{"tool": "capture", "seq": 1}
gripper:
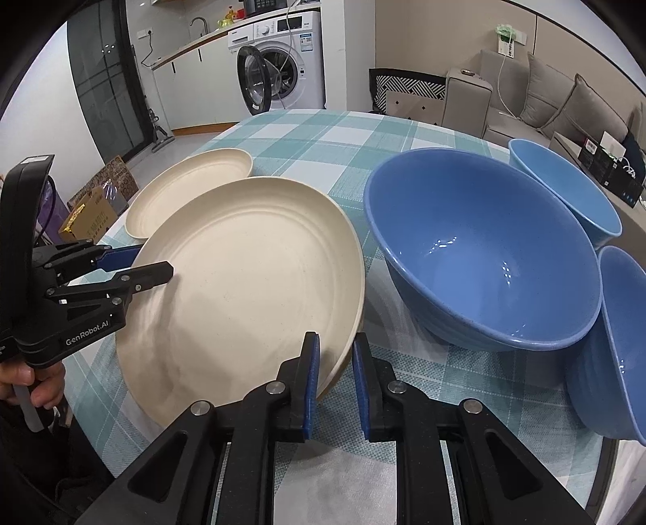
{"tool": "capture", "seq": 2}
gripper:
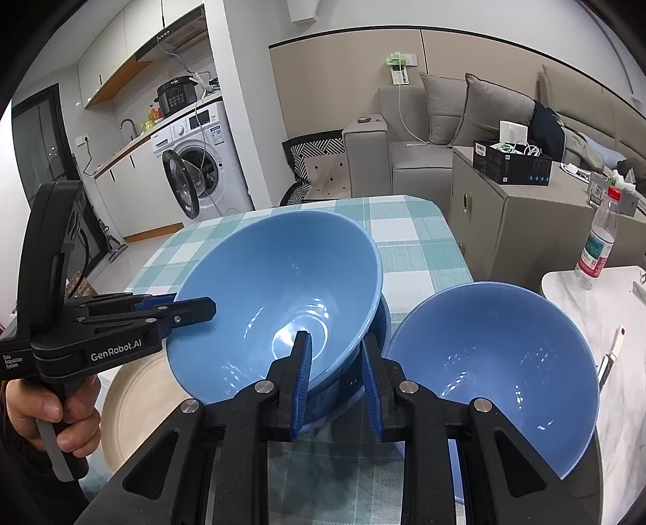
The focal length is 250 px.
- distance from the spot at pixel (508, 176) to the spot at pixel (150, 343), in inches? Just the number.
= 24.1
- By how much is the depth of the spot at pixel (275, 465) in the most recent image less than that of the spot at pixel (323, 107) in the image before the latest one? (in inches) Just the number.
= 40.2
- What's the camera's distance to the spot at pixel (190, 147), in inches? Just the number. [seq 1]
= 62.0
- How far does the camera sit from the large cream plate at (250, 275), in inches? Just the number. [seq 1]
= 6.8
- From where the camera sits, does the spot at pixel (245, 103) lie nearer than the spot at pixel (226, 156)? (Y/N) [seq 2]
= Y
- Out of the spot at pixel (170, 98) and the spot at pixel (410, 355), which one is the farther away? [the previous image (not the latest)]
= spot at pixel (170, 98)
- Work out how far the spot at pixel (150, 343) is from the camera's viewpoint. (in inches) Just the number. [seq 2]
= 4.1
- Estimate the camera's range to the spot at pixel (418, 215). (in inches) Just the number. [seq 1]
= 7.1
